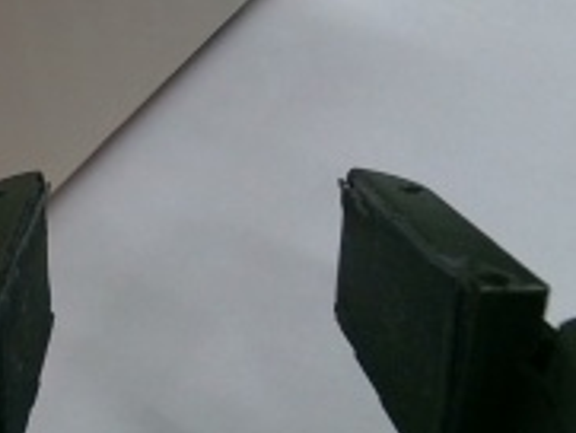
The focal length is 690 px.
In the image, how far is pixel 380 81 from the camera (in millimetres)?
216

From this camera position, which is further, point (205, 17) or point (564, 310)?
point (205, 17)

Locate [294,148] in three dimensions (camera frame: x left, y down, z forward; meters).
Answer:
(-0.001, -0.019, 0.198)

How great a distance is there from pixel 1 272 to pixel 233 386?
0.095 m

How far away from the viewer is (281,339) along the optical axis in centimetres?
16.2

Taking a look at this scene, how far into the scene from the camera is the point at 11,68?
131mm

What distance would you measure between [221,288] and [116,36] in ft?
0.217

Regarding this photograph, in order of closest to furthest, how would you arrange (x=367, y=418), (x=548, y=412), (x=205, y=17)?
(x=548, y=412)
(x=367, y=418)
(x=205, y=17)

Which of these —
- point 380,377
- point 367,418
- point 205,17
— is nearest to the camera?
point 380,377

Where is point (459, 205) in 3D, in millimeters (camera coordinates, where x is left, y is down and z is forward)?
(-42, -3, 190)

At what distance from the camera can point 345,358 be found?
0.529 feet

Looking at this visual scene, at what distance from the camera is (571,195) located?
194mm

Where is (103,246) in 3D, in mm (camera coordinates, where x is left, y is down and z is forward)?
(47, 8, 173)

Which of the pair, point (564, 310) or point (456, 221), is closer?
point (456, 221)

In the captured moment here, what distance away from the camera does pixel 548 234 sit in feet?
0.611

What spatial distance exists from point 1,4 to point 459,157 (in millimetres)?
129

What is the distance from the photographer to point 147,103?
20.4cm

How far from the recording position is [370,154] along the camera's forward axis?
0.651 ft

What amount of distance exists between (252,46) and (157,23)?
5.1 centimetres

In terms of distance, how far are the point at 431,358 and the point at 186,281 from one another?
9.4cm

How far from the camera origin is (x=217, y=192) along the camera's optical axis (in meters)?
0.186

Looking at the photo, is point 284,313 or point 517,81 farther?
point 517,81

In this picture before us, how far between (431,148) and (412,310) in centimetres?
12.0
